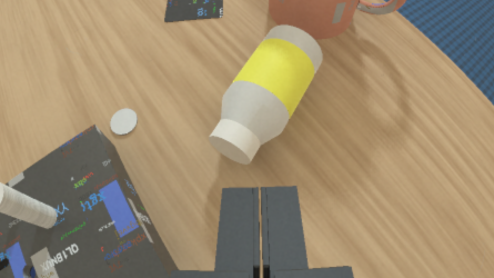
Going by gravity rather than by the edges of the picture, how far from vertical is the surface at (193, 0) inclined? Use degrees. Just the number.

90

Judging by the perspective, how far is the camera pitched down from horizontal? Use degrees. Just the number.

66

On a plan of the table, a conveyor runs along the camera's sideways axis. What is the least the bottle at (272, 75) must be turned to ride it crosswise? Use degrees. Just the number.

32

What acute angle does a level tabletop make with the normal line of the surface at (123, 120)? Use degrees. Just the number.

90

